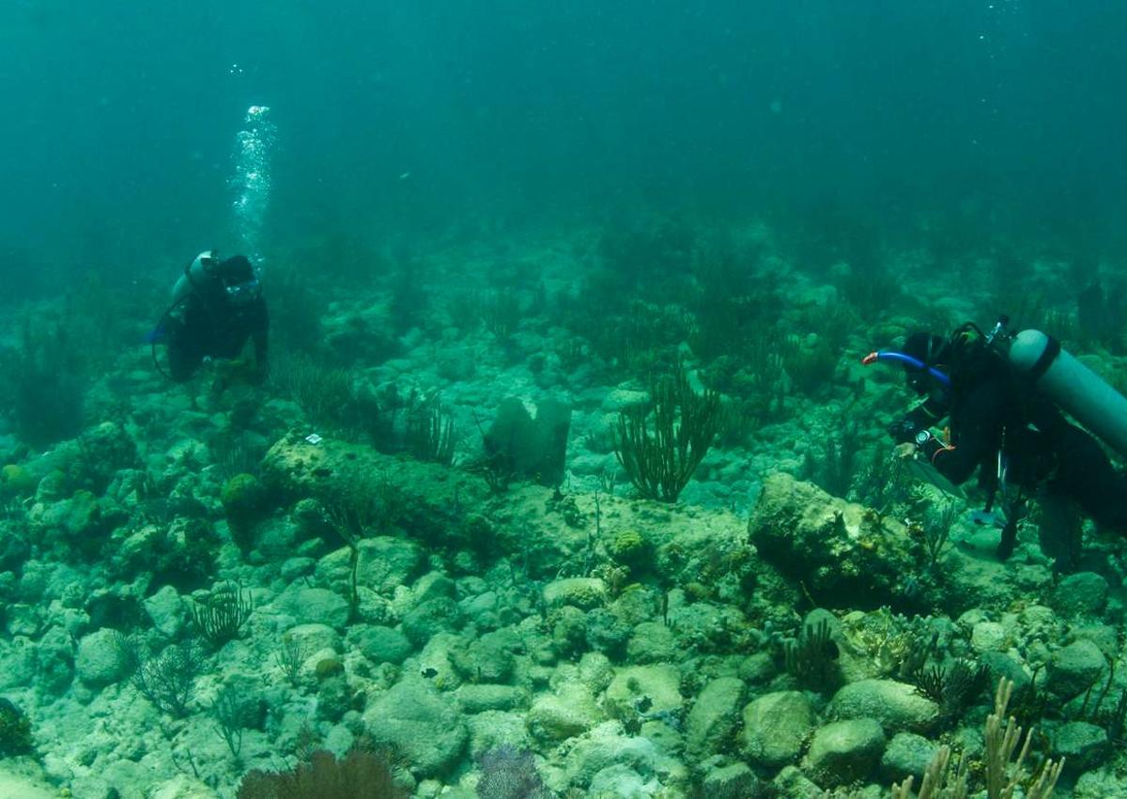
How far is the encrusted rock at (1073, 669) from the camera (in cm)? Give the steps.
Edges: (1047, 685), (1105, 656)
Real size ≈ 31.6 cm
Size in the image = √((1105 - 1047)² + (685 - 656)²) = 65 px
Focal length ≈ 690 px
Distance = focal length · real size / size in the image = 690 · 31.6 / 65 = 335.4 cm
